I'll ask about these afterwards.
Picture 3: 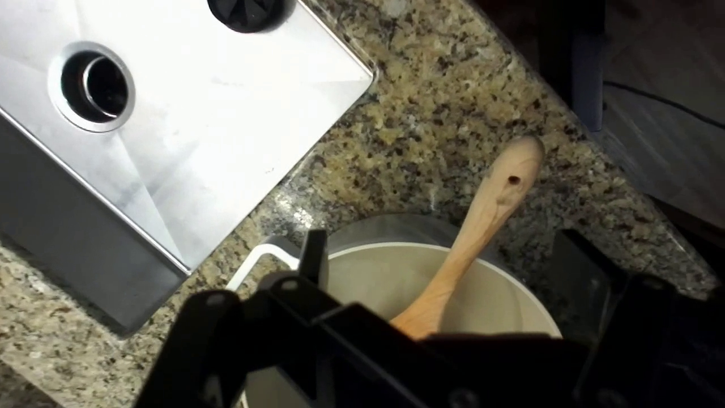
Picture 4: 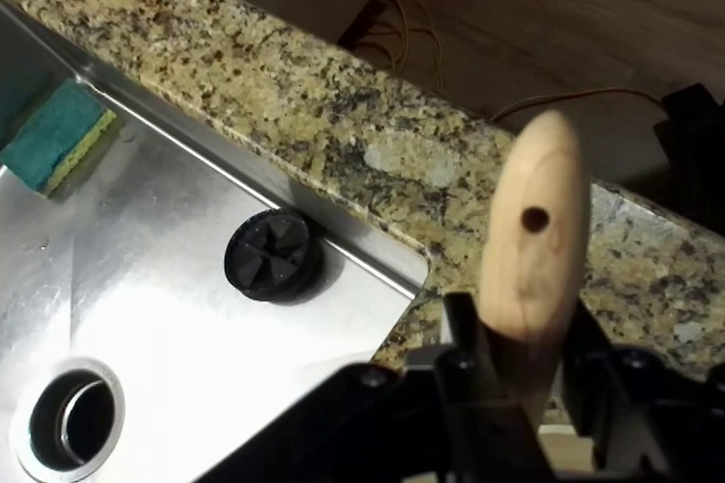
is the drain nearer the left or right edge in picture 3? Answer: left
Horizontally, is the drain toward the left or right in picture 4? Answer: left
